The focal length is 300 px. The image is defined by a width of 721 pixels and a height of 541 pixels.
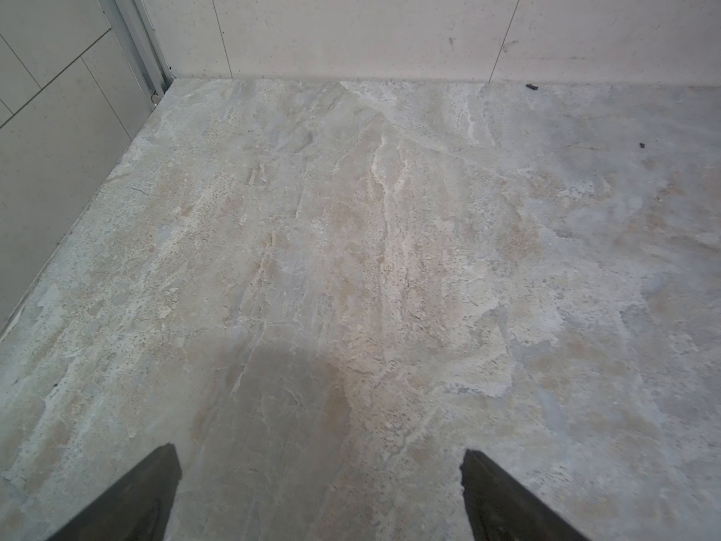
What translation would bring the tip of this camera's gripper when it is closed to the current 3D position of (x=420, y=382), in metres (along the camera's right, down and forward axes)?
(0.043, 0.008, 0.081)

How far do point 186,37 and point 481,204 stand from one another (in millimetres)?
363

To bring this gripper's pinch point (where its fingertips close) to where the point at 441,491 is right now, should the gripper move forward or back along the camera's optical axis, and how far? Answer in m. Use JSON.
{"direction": "forward", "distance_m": 0.057}

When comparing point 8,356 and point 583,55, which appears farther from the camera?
point 583,55

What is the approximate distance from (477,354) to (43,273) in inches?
12.05

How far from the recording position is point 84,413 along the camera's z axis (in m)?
0.153

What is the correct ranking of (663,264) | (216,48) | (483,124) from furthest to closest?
(216,48) > (483,124) > (663,264)

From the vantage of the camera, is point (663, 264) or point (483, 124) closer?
point (663, 264)

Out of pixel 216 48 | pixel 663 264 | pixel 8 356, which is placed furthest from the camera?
pixel 216 48

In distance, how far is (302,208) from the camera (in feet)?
0.777

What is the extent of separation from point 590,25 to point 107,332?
1.583 ft

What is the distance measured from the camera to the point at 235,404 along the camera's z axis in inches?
6.38

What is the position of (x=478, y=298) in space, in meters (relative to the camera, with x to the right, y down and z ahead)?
(0.074, 0.017, 0.204)

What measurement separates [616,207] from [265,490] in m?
0.300

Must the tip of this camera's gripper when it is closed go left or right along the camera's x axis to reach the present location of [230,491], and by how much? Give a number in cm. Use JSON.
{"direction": "left", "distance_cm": 5.5}

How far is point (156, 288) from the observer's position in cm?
19.4

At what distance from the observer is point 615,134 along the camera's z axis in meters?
0.301

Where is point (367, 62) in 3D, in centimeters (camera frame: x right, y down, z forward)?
(0.6, -21.8, 34.3)

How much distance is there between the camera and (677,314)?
0.680 ft

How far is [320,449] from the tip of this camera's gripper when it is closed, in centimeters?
7.2

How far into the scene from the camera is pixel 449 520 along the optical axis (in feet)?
0.478

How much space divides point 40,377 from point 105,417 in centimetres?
5.3

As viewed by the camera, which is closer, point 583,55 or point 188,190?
point 188,190

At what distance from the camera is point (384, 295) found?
201 mm

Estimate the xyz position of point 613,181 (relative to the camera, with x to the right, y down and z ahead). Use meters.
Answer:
(0.200, -0.067, 0.266)

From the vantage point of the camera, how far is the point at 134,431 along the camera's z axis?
5.94 inches

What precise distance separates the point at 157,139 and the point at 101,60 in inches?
4.03
